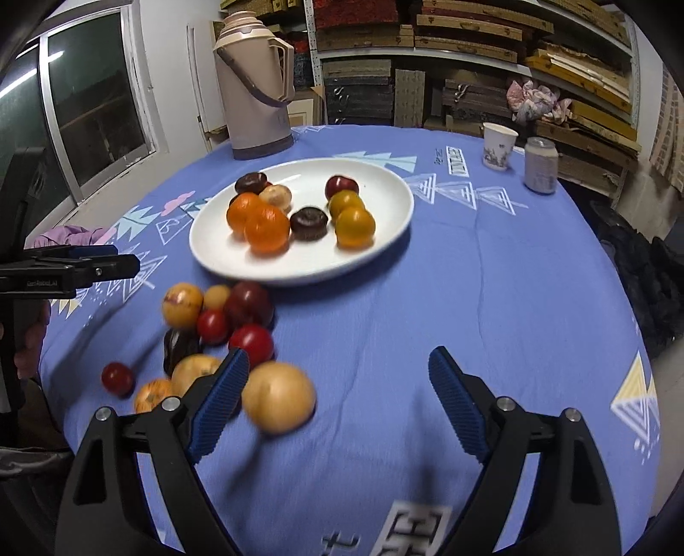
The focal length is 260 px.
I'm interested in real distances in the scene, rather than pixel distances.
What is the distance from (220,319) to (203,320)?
0.015 m

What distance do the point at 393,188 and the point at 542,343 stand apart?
0.783ft

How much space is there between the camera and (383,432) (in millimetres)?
142

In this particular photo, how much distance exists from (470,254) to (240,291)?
0.728 feet

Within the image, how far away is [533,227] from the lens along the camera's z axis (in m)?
0.273

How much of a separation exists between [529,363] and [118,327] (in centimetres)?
39.8

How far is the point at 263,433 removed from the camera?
0.145 m

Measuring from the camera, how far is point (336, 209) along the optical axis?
0.878 ft

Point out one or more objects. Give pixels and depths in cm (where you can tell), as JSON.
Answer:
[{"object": "paper cup", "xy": [498, 146], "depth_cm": 37.8}, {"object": "drink can", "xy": [541, 165], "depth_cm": 30.8}, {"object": "white plate", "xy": [385, 240]}, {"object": "beige thermos jug", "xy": [257, 81], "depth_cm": 42.5}, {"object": "large tan fruit", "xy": [278, 402], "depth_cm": 13.5}]

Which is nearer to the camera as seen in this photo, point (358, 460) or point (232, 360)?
point (232, 360)

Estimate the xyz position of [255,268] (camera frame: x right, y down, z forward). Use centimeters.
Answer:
(-8.2, -1.3, 25.1)

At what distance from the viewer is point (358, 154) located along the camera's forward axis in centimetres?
47.8

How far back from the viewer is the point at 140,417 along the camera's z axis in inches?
2.39

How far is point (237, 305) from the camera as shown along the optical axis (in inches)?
7.26

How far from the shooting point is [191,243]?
0.245 meters

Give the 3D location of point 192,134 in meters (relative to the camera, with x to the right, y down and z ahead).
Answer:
(-0.903, -0.915, 1.258)

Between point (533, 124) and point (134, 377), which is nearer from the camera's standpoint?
point (134, 377)

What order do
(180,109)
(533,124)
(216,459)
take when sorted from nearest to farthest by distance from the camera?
(216,459) → (533,124) → (180,109)
